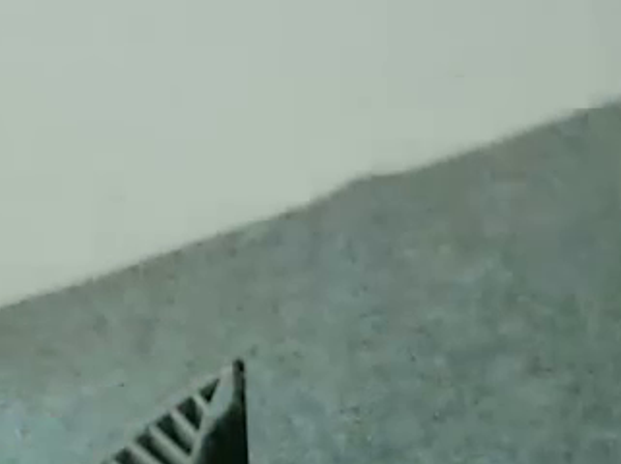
Work out how far the point at (281, 49) is from the point at (587, 219). Use millimeters. Tell me briefly.

The real-world distance between the point at (281, 49) and the point at (587, 219) is approximately 197 mm.

From where this photo was taken, how far away is the point at (308, 377)? Use millimeters. Tell me briefly.

The camera sees the point at (308, 377) at a depth of 412 mm.

is the point at (260, 393) more distant from the lens than the point at (126, 161)

no

Is the point at (140, 372) farther from the camera than the point at (430, 383)?

yes

How far away does the point at (587, 219) sit from the point where this was shot? Use millimeters. Tell me briefly.

The depth of the point at (587, 219) is 418 mm.

Compute the depth of the point at (281, 49) in camera coordinates. Use millimeters. Tell me briefly.

The camera sees the point at (281, 49) at a depth of 500 mm.

